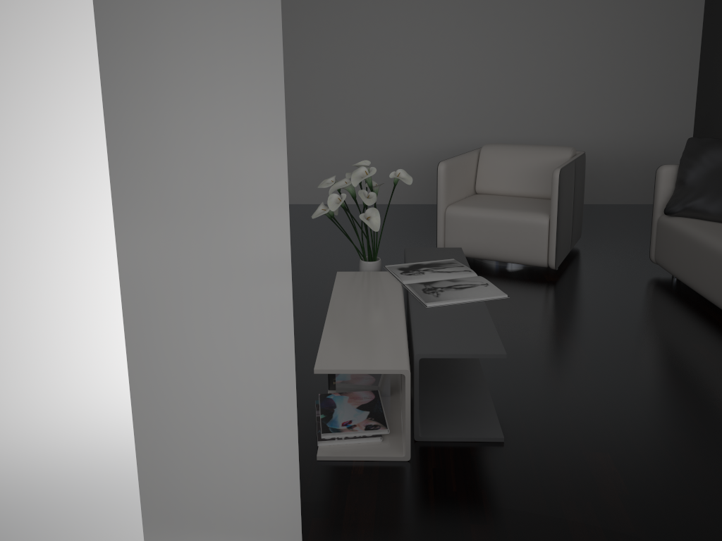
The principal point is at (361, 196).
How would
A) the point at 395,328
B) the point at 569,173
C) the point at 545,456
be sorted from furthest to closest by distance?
the point at 569,173 → the point at 395,328 → the point at 545,456

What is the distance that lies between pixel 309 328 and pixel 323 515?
4.31 ft

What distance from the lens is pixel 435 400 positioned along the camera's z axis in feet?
7.55

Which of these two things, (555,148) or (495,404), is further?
(555,148)

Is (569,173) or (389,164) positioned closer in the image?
(569,173)

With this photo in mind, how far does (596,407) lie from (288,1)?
4.44m

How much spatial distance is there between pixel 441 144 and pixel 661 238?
246cm

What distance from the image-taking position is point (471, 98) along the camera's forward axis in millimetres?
5633

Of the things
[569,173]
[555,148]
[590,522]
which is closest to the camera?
[590,522]

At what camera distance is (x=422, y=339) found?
2.12 m

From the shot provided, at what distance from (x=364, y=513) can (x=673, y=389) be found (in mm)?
1366

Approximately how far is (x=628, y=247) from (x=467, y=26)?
7.87 feet

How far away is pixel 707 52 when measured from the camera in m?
8.21

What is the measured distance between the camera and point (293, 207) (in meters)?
5.80

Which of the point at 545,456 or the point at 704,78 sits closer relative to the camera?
the point at 545,456

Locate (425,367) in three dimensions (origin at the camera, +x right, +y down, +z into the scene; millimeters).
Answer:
(266, 708, 2563)

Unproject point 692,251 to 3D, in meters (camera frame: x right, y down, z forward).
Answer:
(1.73, 0.29, 3.25)

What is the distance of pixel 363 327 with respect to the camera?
223 cm

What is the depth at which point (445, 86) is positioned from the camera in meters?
5.63

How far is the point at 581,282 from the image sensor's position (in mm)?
3619

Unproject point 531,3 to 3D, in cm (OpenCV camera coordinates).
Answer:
(150, -168, 543)

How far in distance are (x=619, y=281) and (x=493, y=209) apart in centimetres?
83

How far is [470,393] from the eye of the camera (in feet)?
7.71
